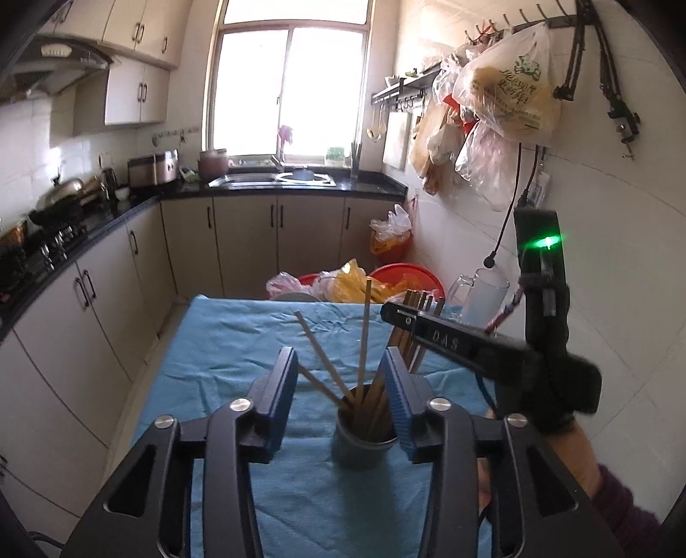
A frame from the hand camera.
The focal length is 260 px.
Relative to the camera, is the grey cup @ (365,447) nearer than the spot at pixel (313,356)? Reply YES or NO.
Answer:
YES
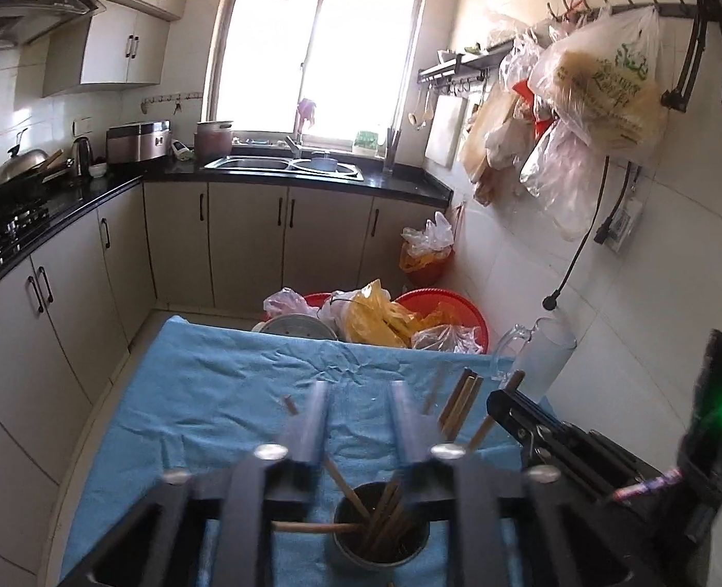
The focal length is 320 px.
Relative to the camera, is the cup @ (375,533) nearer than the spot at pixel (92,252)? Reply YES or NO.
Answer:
YES
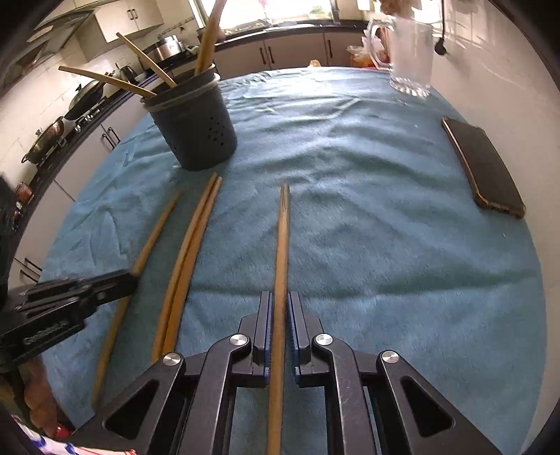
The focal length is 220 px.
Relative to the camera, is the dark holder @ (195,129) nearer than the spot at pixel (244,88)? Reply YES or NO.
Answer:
YES
